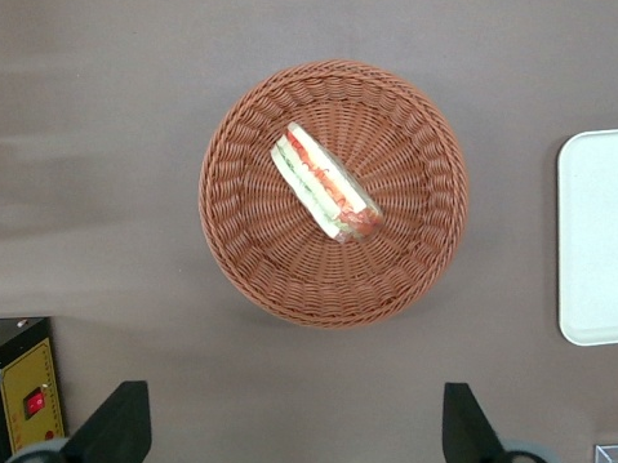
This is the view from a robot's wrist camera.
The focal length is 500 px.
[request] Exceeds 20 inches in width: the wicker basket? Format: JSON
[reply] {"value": false}
